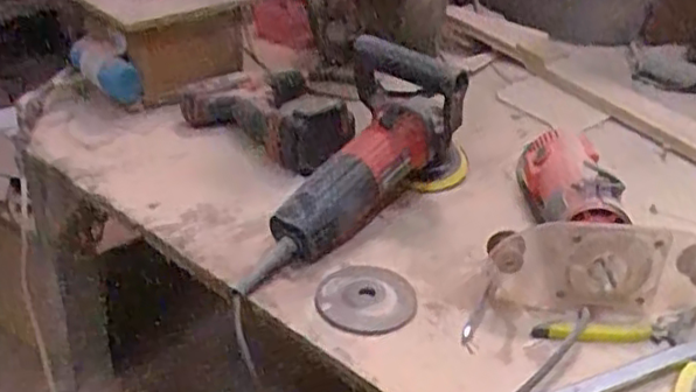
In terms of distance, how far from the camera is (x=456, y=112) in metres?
0.73

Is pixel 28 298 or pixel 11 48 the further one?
pixel 11 48

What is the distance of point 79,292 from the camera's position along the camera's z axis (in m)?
1.33

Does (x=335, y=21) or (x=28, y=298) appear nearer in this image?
(x=335, y=21)

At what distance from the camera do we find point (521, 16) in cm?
125.5

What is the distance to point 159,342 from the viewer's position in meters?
1.30

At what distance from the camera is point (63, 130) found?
98.5cm

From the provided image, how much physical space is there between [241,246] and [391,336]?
0.19 m

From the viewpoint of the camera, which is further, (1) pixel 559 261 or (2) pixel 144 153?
(2) pixel 144 153

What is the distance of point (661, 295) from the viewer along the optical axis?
64.3 cm

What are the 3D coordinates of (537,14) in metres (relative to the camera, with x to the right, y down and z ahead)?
(0.318, -0.304, 1.243)

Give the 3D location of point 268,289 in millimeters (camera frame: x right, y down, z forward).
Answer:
(-70, 83, 651)

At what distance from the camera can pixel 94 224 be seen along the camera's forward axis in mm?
1219

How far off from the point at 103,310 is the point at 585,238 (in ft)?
3.18

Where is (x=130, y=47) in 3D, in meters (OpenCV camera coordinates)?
(-0.304, -0.208, 1.035)

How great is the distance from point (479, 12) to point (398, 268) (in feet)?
2.12

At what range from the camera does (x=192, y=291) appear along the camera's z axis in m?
1.22

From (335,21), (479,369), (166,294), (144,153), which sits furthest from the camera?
(166,294)

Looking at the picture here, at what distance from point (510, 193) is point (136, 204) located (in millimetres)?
398

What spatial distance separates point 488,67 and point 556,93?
10.8cm

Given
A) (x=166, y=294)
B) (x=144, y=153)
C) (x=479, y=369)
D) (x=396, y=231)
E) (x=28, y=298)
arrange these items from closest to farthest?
(x=479, y=369) → (x=396, y=231) → (x=144, y=153) → (x=166, y=294) → (x=28, y=298)

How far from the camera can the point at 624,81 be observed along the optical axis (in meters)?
1.20

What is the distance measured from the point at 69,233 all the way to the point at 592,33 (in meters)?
0.95
